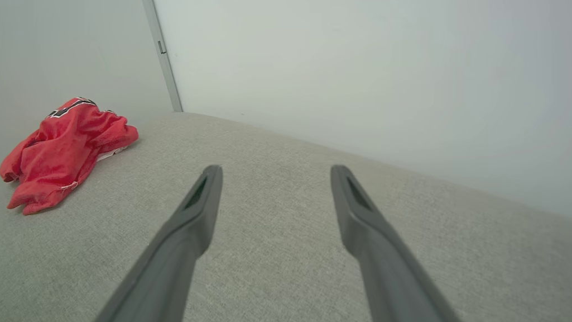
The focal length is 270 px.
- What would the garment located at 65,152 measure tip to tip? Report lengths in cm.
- I make the garment located at 65,152 about 17.6 cm.
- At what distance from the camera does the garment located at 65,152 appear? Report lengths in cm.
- Depth: 37.4 cm.
